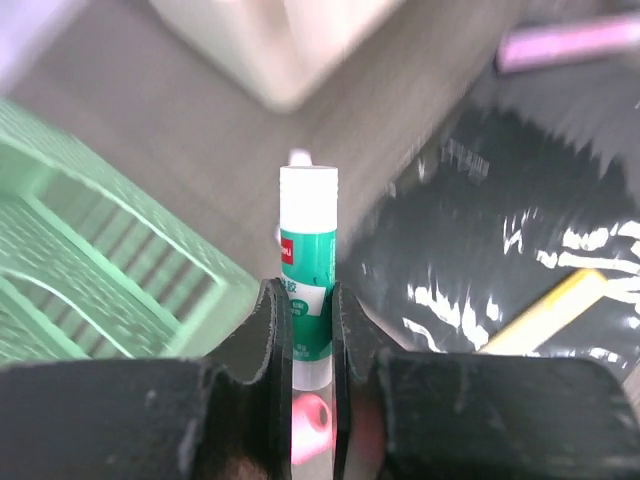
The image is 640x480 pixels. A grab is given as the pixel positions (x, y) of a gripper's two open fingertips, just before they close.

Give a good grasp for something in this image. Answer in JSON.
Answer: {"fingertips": [[524, 293], [563, 339]]}

